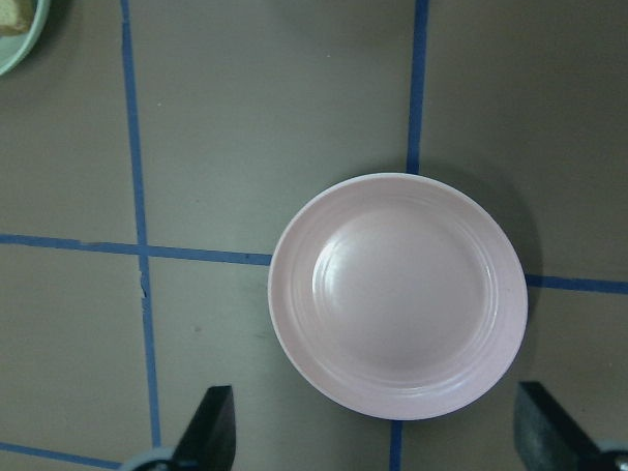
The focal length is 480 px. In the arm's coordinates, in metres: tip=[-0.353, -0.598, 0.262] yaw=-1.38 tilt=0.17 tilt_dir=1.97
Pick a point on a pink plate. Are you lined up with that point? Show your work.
Pink plate: at (398, 289)
Spot straight below the gripper: (399, 250)
Error right in the picture ≈ -0.002 m
Error up in the picture ≈ -0.034 m
Picture right, in the arm's axes = (cos(yaw), sin(yaw)) = (cos(-1.38), sin(-1.38)) = (0.190, -0.982)
Picture up, in the arm's axes = (-sin(yaw), cos(yaw)) = (0.982, 0.190)
Move = error right · picture right + error up · picture up = -0.002 · (0.190, -0.982) + (-0.034) · (0.982, 0.190) = (-0.034, -0.004) m
New position = tip + move = (-0.353, -0.598) + (-0.034, -0.004) = (-0.387, -0.602) m
Length of the move = √((-0.034)² + (-0.004)²) = 0.034 m
Lined up (within 0.02 m)? 0.034 ≥ 0.02, so no
